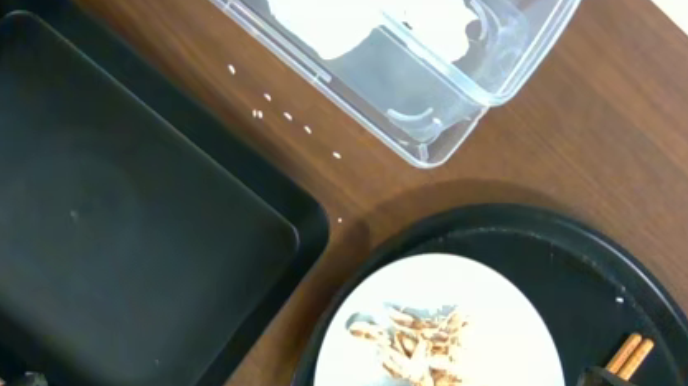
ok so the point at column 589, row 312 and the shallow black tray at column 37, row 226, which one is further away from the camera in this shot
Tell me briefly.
Farther: the point at column 589, row 312

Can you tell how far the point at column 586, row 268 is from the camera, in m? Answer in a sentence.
The camera is 0.443 metres from the point at column 586, row 268.

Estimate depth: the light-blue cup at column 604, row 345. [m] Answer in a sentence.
No light-blue cup in view, so I can't say.

